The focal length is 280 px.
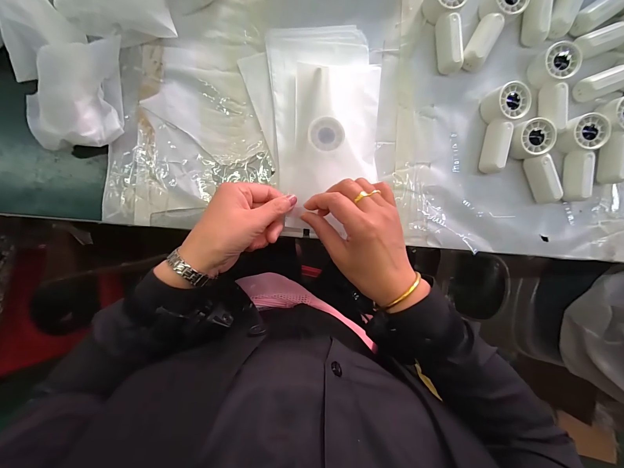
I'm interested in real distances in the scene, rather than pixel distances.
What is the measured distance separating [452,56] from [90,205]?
48.8cm

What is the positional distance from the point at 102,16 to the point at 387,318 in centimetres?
47.5

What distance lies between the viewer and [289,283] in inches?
17.10

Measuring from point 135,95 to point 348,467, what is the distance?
0.443 m

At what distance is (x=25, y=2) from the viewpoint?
1.018ft

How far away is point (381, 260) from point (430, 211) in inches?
6.03

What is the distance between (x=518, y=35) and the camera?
0.380 meters

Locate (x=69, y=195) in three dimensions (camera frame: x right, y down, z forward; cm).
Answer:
(-30.1, -4.8, 35.1)

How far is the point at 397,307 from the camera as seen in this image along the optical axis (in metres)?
0.287

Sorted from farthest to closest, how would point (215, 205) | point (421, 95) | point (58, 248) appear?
point (58, 248) → point (421, 95) → point (215, 205)

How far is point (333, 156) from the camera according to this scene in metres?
0.338

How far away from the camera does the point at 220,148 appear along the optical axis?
36.1 cm

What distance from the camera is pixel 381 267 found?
27.6 cm

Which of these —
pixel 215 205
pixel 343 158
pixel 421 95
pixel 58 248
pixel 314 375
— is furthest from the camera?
pixel 58 248

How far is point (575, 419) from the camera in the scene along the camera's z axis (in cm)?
94.4

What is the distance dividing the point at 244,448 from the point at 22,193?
0.408 m

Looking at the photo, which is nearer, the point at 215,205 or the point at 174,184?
the point at 215,205

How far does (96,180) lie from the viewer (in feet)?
1.169

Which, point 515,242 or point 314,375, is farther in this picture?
point 515,242

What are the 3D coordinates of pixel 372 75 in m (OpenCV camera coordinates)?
(0.076, -0.196, 0.349)

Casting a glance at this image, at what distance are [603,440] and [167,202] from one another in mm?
1501

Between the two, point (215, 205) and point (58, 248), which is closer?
point (215, 205)

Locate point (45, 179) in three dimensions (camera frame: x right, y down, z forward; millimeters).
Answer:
(-334, -68, 352)
